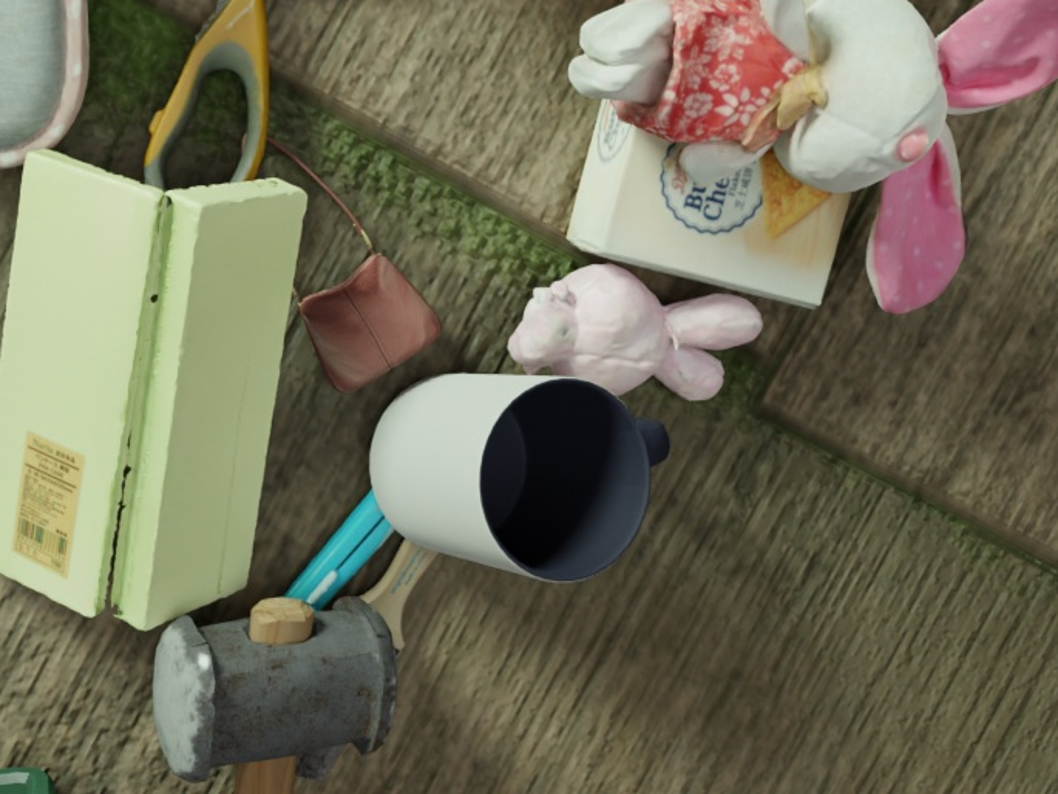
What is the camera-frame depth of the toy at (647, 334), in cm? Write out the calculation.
Edge pixels: (533, 289), (748, 342)
Physical size across the line of sight ~ 9.8 cm
Size in pixels = sqrt((748 - 533)**2 + (342 - 289)**2) = 221 px
Focal length ~ 1420 px
Distance from the camera = focal length * physical size / size in pixels = 1420 * 9.8 / 221 = 63.0 cm
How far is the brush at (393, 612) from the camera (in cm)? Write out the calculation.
Edge pixels: (410, 540), (328, 764)
Physical size across the line of sight ~ 10.8 cm
Size in pixels = sqrt((410 - 328)**2 + (764 - 540)**2) = 239 px
Distance from the camera = focal length * physical size / size in pixels = 1420 * 10.8 / 239 = 64.2 cm
